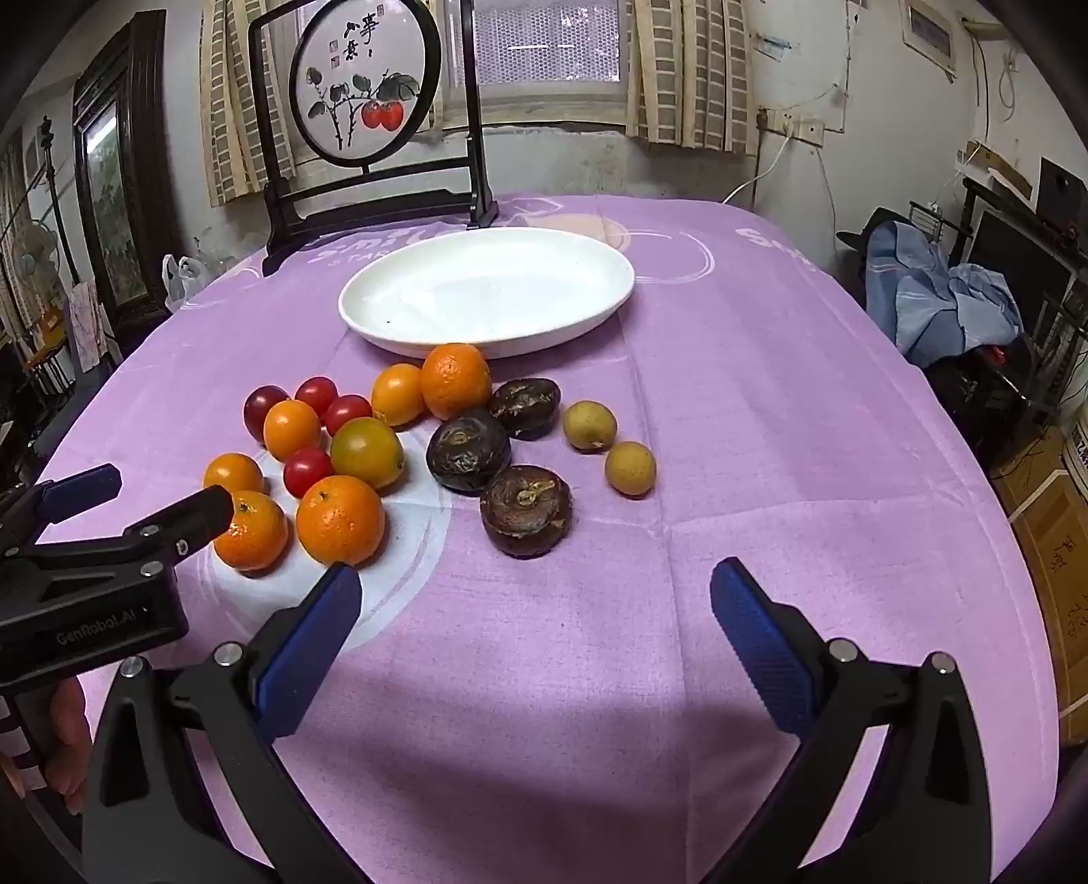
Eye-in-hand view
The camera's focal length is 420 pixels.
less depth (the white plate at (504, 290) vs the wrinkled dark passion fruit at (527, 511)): The wrinkled dark passion fruit
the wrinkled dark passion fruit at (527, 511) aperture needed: 4.0 cm
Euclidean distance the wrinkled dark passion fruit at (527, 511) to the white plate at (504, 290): 25.8 cm
